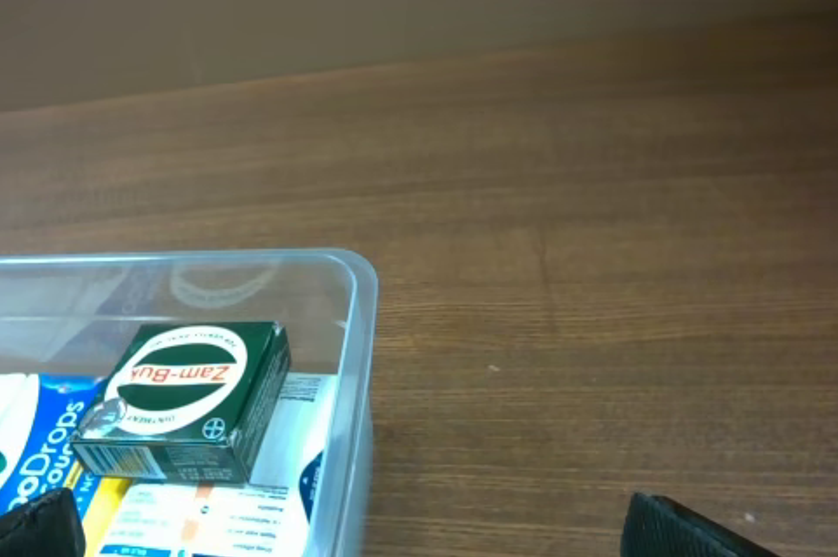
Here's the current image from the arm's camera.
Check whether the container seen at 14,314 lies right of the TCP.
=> No.
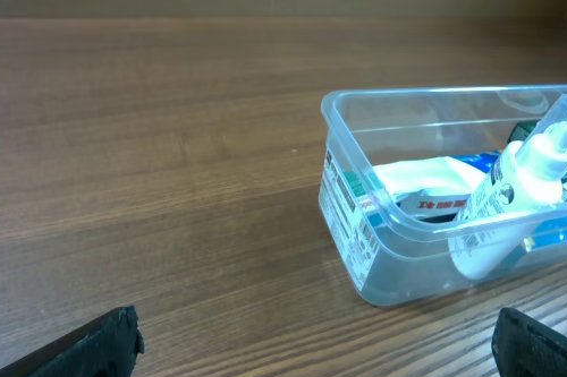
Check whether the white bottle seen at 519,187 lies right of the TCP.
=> Yes.
